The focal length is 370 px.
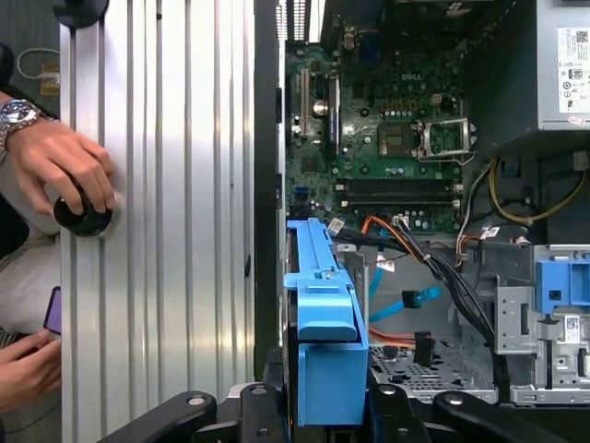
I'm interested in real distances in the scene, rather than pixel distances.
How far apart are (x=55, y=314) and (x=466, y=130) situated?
0.711 m

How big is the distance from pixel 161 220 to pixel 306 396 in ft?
1.425

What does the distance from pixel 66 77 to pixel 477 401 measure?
0.599 metres

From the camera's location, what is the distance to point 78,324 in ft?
1.626

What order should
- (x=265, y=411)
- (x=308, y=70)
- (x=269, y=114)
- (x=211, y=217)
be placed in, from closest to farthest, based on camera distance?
(x=265, y=411)
(x=269, y=114)
(x=308, y=70)
(x=211, y=217)

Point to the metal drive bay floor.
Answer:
(433, 365)

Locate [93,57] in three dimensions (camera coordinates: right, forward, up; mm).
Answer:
(-277, 503, 233)

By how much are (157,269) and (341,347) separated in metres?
0.439

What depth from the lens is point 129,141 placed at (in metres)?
0.500

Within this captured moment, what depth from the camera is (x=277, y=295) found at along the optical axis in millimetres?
318

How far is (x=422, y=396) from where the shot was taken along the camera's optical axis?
0.316 metres

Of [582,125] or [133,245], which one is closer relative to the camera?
[582,125]

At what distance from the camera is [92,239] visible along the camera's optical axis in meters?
0.495

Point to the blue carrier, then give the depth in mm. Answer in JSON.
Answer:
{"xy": [325, 323], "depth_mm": 105}

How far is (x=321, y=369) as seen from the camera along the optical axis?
10.7cm

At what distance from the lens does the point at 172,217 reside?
49.7 cm

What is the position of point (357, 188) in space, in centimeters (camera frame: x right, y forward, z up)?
(8.1, 46.3, 4.7)

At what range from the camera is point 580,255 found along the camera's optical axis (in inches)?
12.74

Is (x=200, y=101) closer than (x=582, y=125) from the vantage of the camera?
No
